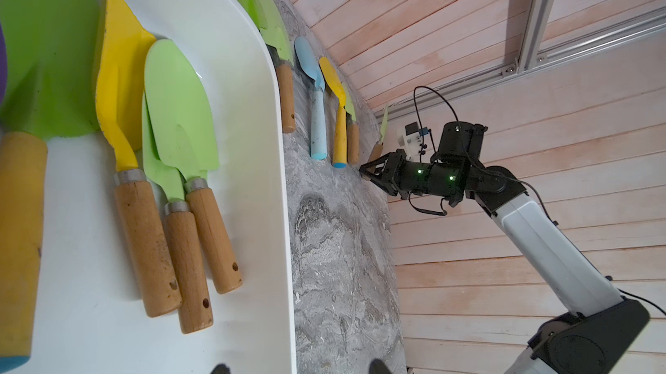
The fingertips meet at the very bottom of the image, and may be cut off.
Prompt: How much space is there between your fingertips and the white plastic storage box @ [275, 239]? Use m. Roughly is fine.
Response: Distance from the fingertips to the white plastic storage box @ [275, 239]: 0.13 metres.

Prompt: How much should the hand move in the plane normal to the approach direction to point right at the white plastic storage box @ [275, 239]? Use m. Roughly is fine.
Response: It's 0.02 metres left and 0.03 metres down in the gripper's frame.

